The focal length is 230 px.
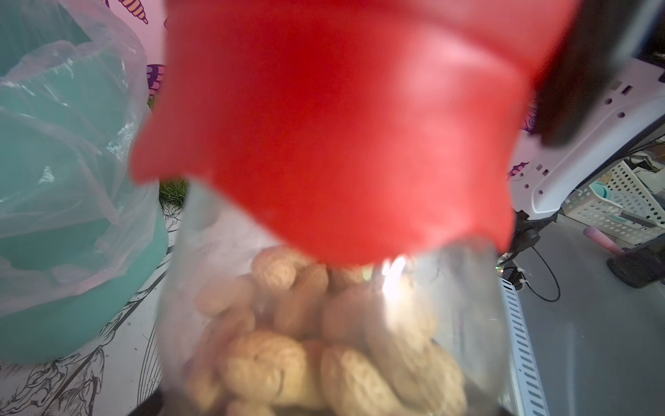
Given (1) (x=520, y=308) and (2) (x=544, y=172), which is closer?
(2) (x=544, y=172)

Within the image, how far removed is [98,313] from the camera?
246 millimetres

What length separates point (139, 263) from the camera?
0.273 m

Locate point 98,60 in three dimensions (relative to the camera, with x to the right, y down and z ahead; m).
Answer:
(-0.149, -0.090, 0.156)

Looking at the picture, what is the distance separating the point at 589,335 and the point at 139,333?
2.380ft

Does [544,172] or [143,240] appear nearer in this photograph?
[143,240]

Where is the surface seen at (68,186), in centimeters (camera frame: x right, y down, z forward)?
(-15.1, -1.0, 13.9)

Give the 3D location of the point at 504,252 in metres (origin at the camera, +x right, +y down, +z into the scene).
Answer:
(0.329, 0.082, 0.418)

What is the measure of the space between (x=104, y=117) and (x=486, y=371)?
241 mm

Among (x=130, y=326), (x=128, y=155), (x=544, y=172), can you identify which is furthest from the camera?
(x=544, y=172)

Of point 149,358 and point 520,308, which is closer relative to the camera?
point 149,358

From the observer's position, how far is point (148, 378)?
255 millimetres

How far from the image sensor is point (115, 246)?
0.670ft

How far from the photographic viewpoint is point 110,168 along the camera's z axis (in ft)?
0.558

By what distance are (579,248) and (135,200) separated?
35.41 inches

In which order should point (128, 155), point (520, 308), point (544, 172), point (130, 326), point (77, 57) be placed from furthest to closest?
point (520, 308) > point (544, 172) > point (130, 326) > point (128, 155) > point (77, 57)

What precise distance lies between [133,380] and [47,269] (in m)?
0.160

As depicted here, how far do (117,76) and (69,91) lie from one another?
0.036 m

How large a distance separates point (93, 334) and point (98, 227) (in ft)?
0.545

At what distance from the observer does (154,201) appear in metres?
0.255

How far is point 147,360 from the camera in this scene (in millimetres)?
264

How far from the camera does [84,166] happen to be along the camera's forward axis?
0.489 feet

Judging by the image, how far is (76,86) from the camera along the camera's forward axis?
144 mm
